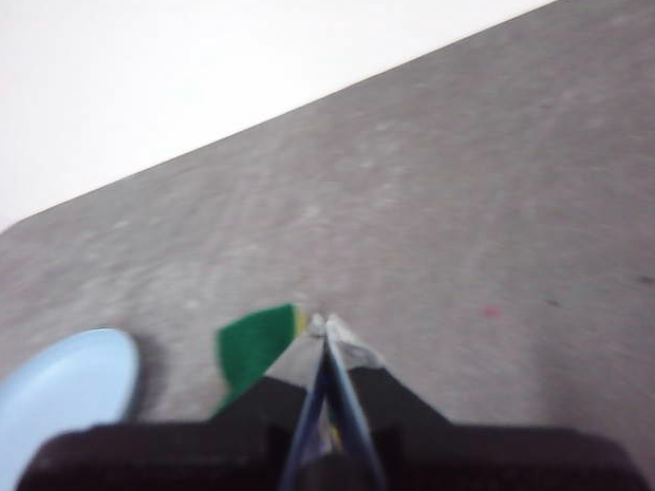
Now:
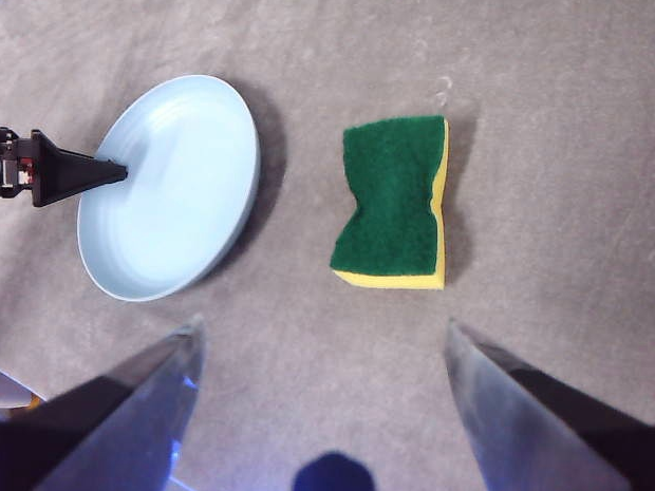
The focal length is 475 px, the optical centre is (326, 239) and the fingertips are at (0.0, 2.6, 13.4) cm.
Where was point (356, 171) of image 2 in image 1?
[227, 356]
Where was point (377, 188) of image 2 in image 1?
[245, 363]
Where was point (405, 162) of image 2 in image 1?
[265, 338]
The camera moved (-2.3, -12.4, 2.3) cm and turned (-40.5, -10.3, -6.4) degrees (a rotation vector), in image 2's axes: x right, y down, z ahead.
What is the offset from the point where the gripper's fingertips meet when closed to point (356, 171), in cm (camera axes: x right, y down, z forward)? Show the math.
Same point in image 1: (227, 356)
Lens distortion: small
Without the rotation = (227, 356) rotated by (40.5, 10.3, 6.4) degrees = (320, -7)
Disparity in y = -7 - 171 = -178 px
Pixels from centre = -7 - 239 = -246 px
Depth = (focal length * move down - pixels from centre * move ahead) / disparity = (475 * (-12.4) - (-246) * 2.3) / (-178) = (-5890 - (-565.8)) / (-178) = -5324.2 / (-178) = 29.9 cm
Right of the camera = (x - centre x) * depth / focal length = (356 - 326) * 29.9 / 475 = 1.9 cm
Down from the camera = (y - centre y) * depth / focal length = (171 - 239) * 29.9 / 475 = -4.3 cm
Offset = (right, down, depth) - fingertips = (1.9, -4.3, 29.9) - (0.0, 2.6, 13.4) = (1.9, -6.9, 16.5) cm
Is that point where the fingertips would close? no
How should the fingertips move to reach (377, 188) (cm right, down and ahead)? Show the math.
Same point in image 1: (245, 363)
Lens distortion: small
Without the rotation = (245, 363) rotated by (40.5, 10.3, 6.4) degrees = (338, 3)
Disparity in y = 3 - 188 = -185 px
Pixels from centre = 3 - 239 = -236 px
Depth = (focal length * move down - pixels from centre * move ahead) / disparity = (475 * (-12.4) - (-236) * 2.3) / (-185) = (-5890 - (-542.8)) / (-185) = -5347.2 / (-185) = 28.9 cm
Right of the camera = (x - centre x) * depth / focal length = (377 - 326) * 28.9 / 475 = 3.1 cm
Down from the camera = (y - centre y) * depth / focal length = (188 - 239) * 28.9 / 475 = -3.1 cm
Offset = (right, down, depth) - fingertips = (3.1, -3.1, 28.9) - (0.0, 2.6, 13.4) = (3.1, -5.7, 15.5) cm
Is that point where the fingertips would close? no
